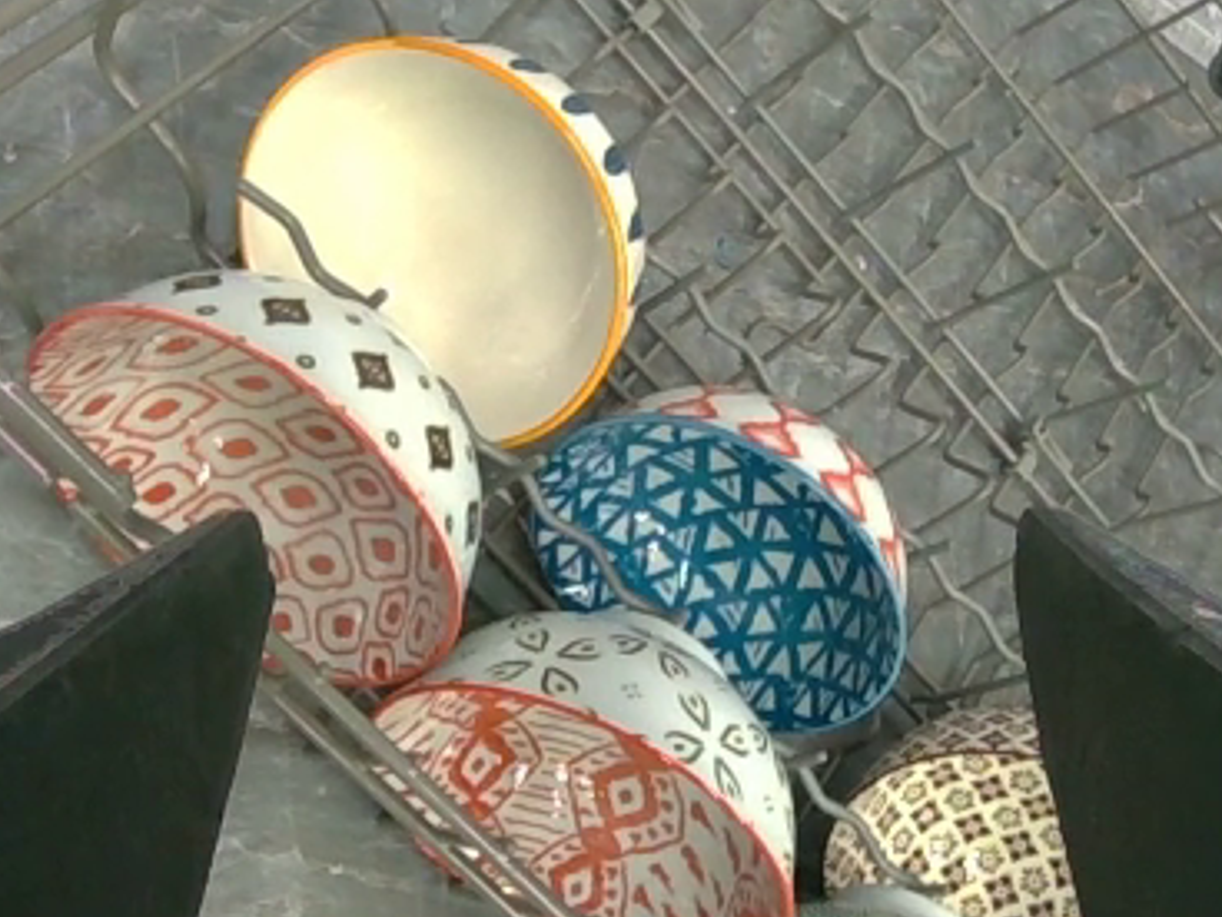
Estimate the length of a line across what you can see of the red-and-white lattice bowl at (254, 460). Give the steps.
True span ~ 9.5 cm
Edge pixels: (120, 297), (466, 587)
Span in pixels = sqrt((466 - 120)**2 + (587 - 297)**2) = 451 px
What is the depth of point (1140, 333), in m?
0.595
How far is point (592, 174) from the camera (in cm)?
31.4
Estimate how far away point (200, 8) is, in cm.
39.6
